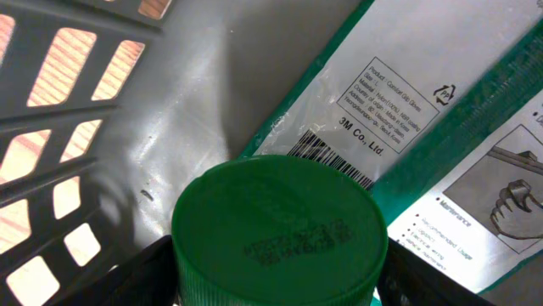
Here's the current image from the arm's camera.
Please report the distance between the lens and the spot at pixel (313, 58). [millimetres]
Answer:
It's roughly 111mm from the lens.
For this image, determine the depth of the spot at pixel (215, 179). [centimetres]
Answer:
9.1cm, roughly.
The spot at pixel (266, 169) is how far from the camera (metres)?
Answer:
0.097m from the camera.
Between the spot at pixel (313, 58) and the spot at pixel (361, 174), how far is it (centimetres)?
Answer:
Around 5.2cm, point to point.
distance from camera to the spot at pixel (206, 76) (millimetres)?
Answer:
119mm or so.
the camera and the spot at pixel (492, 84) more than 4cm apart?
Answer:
yes
